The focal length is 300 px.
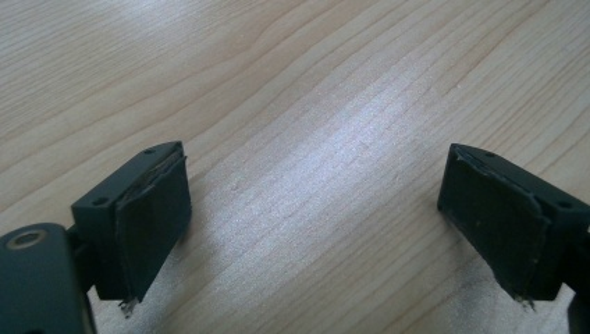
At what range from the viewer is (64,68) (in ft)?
0.403

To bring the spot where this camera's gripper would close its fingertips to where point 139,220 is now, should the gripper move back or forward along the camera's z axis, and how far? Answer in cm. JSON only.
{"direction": "back", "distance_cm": 4.1}

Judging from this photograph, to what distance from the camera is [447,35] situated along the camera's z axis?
137 millimetres

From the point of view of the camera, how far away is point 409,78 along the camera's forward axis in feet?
0.415

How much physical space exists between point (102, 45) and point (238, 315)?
123 millimetres

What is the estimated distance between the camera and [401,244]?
99 millimetres

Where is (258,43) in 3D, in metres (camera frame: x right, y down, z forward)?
(-0.016, -0.054, 0.131)

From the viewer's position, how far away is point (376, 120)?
118 mm

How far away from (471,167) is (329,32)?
8.8 centimetres

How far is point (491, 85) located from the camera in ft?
0.415

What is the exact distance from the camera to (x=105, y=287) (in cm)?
6.5

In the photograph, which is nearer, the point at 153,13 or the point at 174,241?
the point at 174,241

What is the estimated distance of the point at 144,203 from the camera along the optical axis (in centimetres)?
6.8

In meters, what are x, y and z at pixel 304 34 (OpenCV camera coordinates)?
(0.004, -0.059, 0.134)

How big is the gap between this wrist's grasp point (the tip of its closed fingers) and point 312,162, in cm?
0.4

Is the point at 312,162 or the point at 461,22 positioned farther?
the point at 461,22

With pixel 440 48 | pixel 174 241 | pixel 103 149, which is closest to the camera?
pixel 174 241

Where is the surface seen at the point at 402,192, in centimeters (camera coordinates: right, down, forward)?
(3.8, 0.9, 10.6)

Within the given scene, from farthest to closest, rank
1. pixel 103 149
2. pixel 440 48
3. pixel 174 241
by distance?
pixel 440 48 > pixel 103 149 > pixel 174 241

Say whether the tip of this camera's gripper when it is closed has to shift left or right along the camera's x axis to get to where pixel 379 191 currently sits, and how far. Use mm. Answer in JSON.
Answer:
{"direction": "right", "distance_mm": 25}

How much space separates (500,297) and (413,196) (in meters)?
0.040

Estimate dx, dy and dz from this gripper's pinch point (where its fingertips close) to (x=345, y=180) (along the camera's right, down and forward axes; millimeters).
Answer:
(13, 9, 0)

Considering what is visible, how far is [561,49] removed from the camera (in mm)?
136

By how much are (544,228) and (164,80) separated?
0.424ft

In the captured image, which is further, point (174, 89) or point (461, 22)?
point (461, 22)

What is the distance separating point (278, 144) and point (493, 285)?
0.085m
